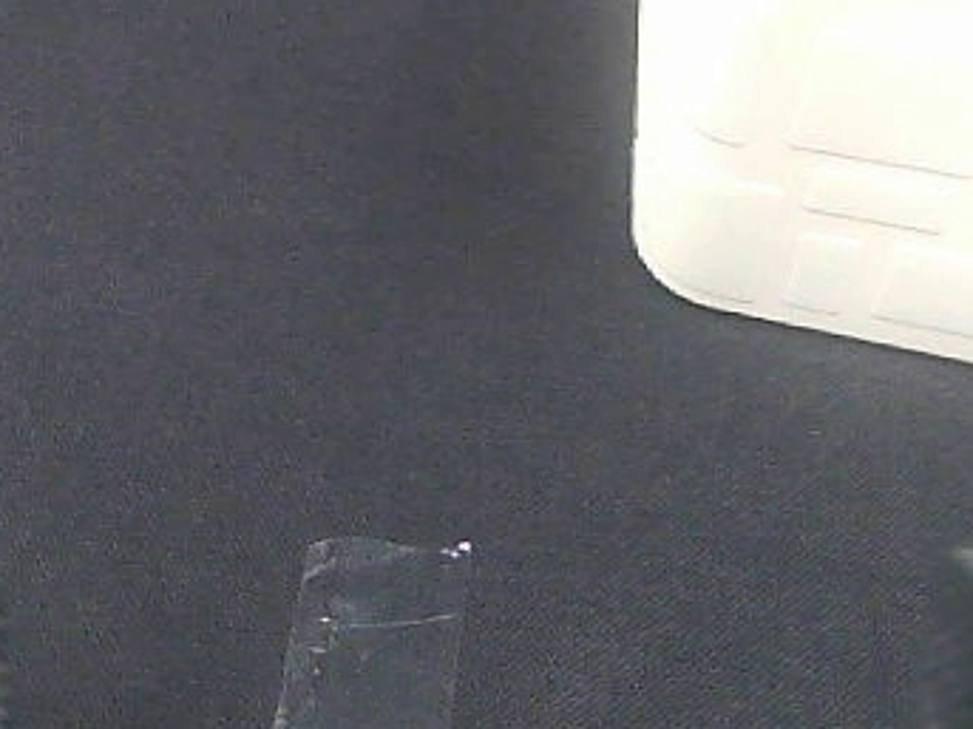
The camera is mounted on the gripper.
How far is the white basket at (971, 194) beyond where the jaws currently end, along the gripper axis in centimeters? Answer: Ignoring sideways offset, the white basket is ahead of the fingertips along the gripper's pointing direction by 23.5 cm.
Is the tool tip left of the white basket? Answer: Yes
